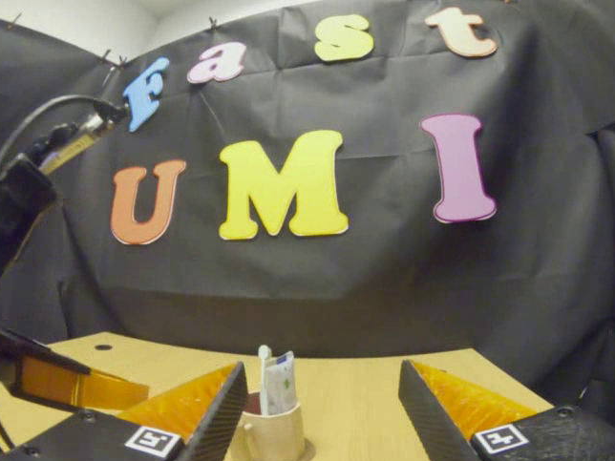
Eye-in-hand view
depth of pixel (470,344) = 64.1 centimetres
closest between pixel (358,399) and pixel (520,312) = Pixel (358,399)
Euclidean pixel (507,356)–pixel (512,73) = 88.6 centimetres
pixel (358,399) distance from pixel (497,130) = 77.0 centimetres
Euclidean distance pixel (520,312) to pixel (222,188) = 90.0 centimetres
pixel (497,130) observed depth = 63.3 centimetres
